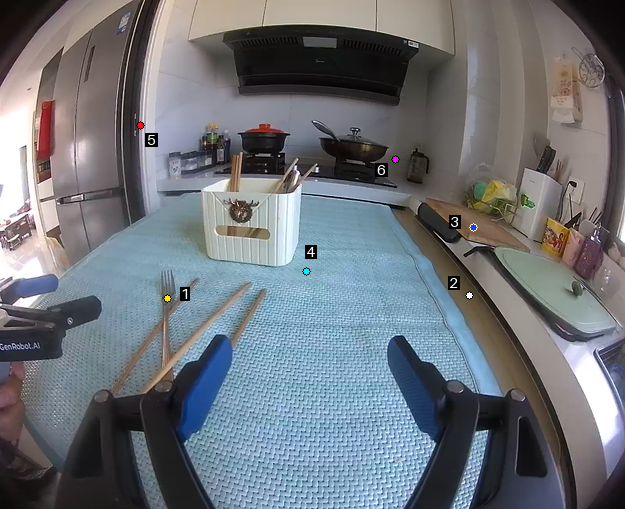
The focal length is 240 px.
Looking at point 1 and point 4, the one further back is point 4.
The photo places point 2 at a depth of 370 mm.
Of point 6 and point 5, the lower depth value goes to point 5.
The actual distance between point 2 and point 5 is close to 1161 mm.
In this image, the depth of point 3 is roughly 459 mm.
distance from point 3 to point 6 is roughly 949 mm
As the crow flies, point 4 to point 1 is 224 mm.
